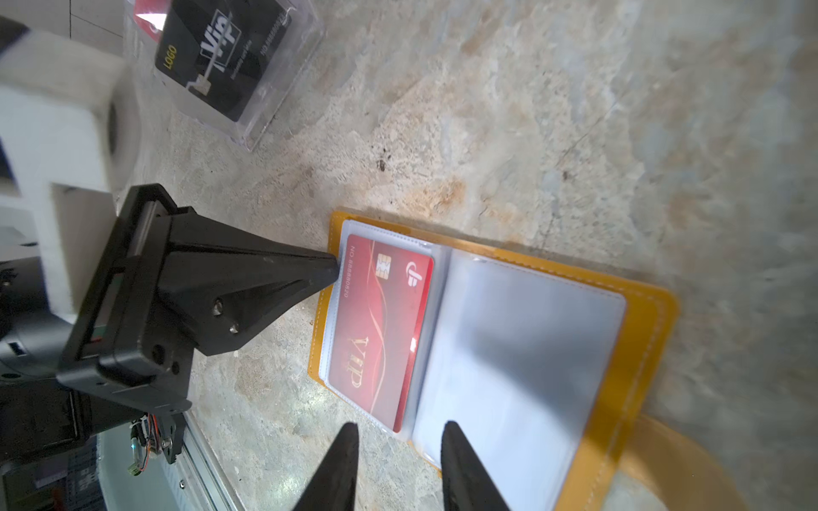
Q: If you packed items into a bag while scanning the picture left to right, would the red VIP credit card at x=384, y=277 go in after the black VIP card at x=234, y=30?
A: yes
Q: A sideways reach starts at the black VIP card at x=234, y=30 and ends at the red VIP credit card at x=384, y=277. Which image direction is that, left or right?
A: right
